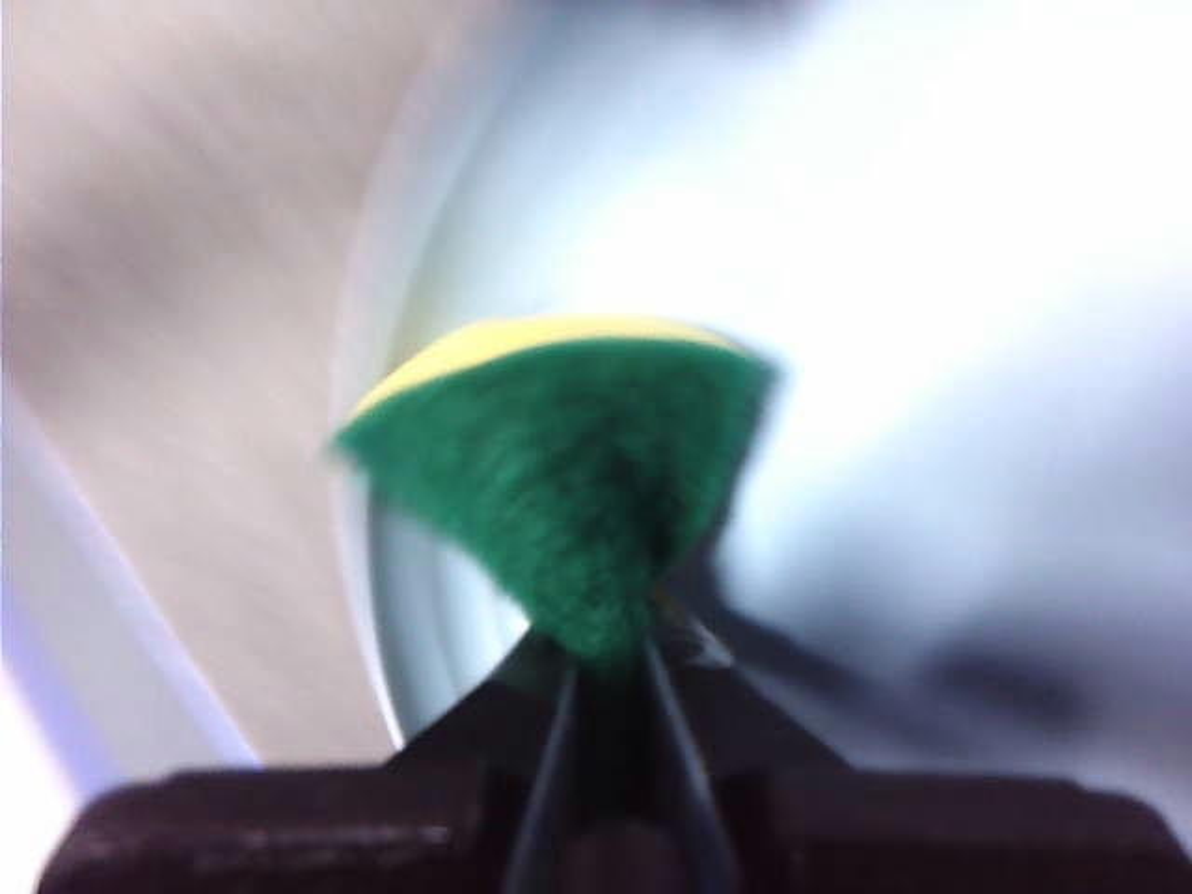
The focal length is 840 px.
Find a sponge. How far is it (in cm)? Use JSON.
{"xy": [572, 447], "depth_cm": 13.1}
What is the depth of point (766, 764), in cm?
8.1
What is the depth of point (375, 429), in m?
0.139
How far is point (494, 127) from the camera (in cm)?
15.1
